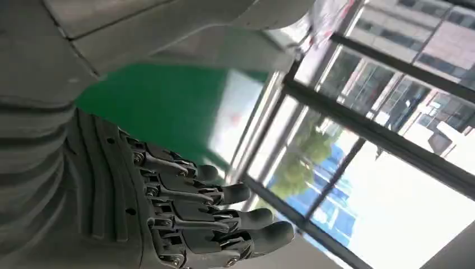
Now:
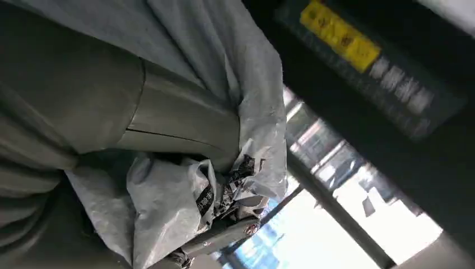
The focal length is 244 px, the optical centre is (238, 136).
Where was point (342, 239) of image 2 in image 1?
[419, 182]
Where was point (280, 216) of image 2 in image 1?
[343, 176]
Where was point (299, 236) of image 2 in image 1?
[370, 190]
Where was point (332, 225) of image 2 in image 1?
[404, 170]
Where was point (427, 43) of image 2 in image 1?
out of view
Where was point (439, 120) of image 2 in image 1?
out of view
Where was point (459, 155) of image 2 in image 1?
out of view
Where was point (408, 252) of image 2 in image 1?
out of view
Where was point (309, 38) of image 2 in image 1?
out of view
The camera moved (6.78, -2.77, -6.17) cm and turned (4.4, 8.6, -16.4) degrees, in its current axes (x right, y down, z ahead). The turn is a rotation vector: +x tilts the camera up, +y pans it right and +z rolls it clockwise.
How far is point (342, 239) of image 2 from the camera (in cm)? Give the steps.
Same point in image 1: (419, 182)
Lens distortion: small
Without the rotation = (419, 182) rotated by (-4.4, -8.6, 16.4) degrees = (351, 238)
Parallax in x = 351 − 342 = 9 px, too small to triangulate
Estimated depth ≈ 235.7 cm
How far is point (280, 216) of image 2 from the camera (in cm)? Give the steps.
Same point in image 1: (343, 176)
Lens distortion: small
Without the rotation = (343, 176) rotated by (-4.4, -8.6, 16.4) degrees = (287, 215)
Parallax in x = 287 − 280 = 7 px, too small to triangulate
Estimated depth ≈ 258.9 cm
